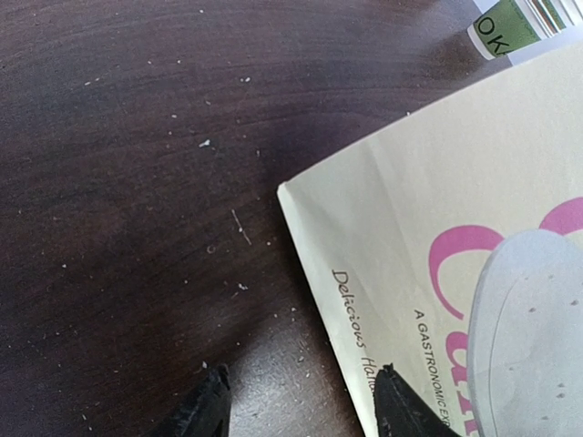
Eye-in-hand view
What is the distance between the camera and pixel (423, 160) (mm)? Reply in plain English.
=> It's about 74 mm away.
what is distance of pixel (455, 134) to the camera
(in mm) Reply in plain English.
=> Roughly 65 mm.
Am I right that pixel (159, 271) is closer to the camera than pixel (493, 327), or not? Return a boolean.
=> false
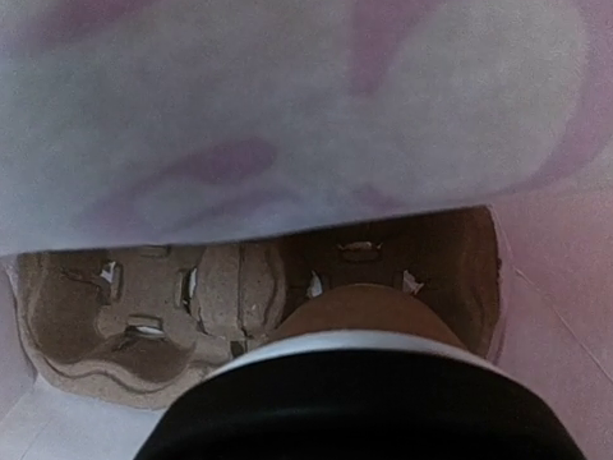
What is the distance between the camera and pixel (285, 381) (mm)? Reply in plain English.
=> It's about 59 mm away.
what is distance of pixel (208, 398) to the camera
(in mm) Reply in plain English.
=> Roughly 62 mm.
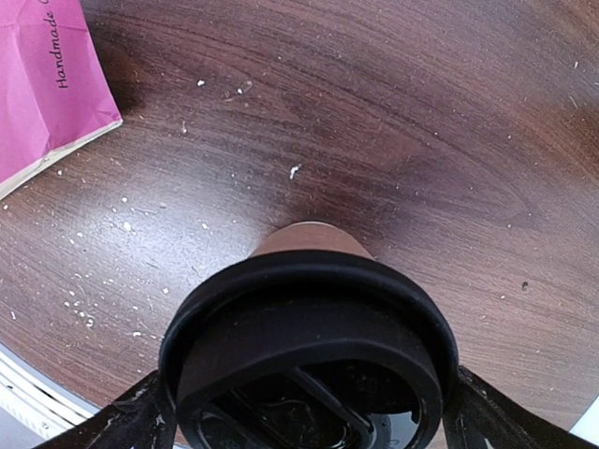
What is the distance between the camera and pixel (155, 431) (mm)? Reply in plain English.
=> It's about 76 mm away.
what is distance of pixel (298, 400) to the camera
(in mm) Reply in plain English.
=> Roughly 72 mm.
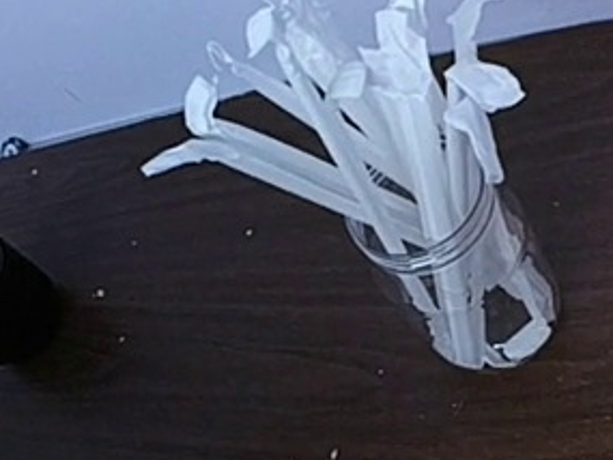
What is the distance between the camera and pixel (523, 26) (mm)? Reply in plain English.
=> It's about 492 mm away.
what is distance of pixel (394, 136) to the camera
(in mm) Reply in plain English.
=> Roughly 238 mm.
